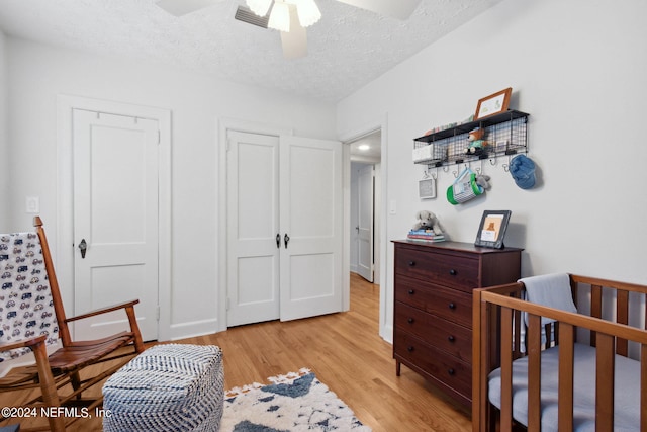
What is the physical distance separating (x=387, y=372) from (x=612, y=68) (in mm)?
2190

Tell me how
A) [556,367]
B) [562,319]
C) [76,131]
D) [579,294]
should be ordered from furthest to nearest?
[76,131] → [579,294] → [556,367] → [562,319]

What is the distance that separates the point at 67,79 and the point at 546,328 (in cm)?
373

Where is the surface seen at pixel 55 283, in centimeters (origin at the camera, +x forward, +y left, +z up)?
(180, 162, -41)

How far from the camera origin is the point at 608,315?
1.44 meters

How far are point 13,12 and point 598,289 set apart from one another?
3849 mm

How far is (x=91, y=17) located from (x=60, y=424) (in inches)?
95.0

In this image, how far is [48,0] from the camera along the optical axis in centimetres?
187

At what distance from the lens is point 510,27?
71.7 inches

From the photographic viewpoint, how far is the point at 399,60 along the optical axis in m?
2.60

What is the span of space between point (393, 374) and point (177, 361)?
1473mm

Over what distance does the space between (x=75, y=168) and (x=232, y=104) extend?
1.45 meters

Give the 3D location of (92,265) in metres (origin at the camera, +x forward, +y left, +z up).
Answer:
(2.50, 1.94, -0.42)

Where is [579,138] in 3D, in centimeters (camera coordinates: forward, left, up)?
(151, -130, 39)

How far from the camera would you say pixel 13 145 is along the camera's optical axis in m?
2.27

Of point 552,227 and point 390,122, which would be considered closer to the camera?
point 552,227

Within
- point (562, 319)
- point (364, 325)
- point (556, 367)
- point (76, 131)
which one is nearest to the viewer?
point (562, 319)

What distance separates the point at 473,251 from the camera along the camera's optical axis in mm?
1589

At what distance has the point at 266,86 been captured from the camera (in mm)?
3150

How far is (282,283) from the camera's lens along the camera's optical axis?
3.21 metres

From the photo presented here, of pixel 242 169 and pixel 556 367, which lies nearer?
pixel 556 367

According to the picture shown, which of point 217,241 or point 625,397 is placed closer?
point 625,397

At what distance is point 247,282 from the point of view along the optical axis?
3125mm
